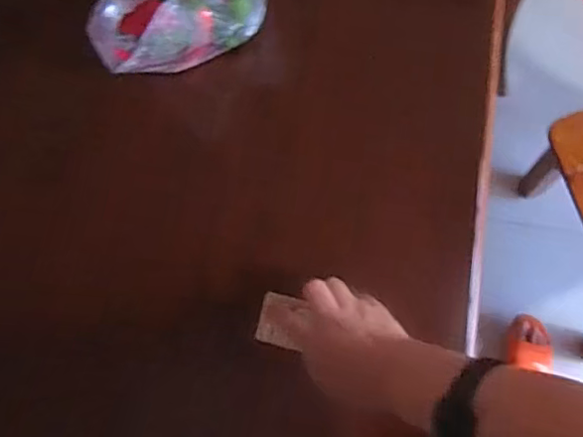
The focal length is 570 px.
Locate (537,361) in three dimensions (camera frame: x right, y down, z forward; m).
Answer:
(0.501, 0.285, 1.147)

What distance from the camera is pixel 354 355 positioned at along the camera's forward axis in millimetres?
497

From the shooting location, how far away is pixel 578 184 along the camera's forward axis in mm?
854

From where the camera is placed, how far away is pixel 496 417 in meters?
0.38

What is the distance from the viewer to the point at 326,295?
53.1 centimetres

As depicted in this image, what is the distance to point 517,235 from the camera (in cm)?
127.0

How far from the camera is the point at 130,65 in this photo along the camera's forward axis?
558 mm

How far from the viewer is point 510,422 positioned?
0.38 meters

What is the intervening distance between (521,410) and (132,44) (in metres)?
0.45

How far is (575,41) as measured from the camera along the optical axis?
133.0 centimetres

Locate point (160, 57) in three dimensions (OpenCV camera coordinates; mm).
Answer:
(-127, -162, 573)

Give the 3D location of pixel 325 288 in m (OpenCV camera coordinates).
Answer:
(0.034, 0.060, 0.534)

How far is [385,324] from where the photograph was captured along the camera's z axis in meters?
0.52
